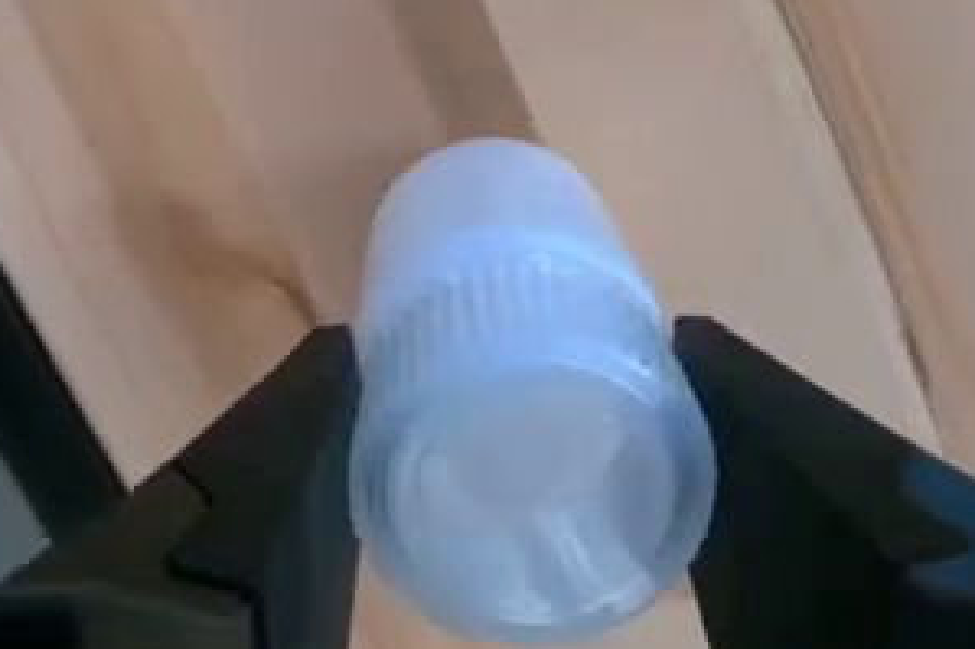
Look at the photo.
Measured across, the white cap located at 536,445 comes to 1.1 inches.
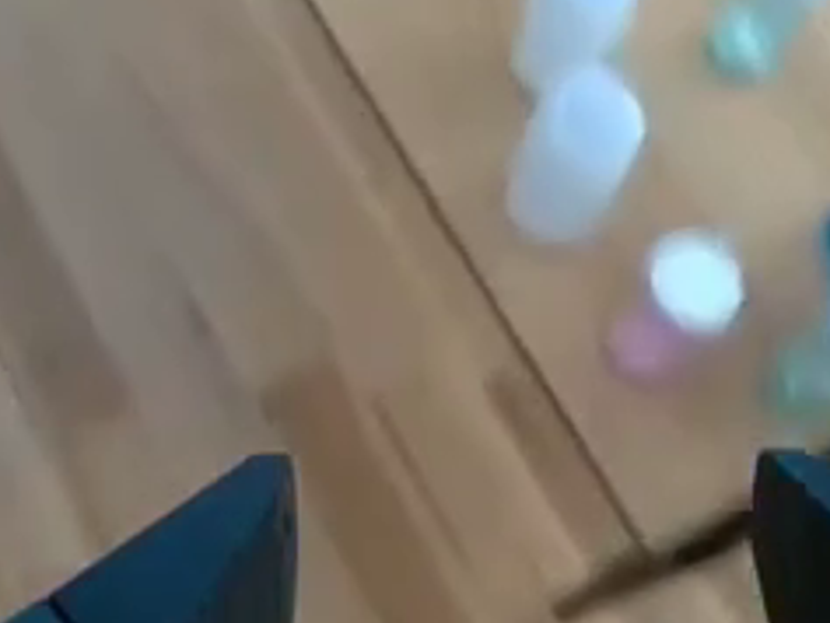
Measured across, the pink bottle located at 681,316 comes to 0.9 inches.
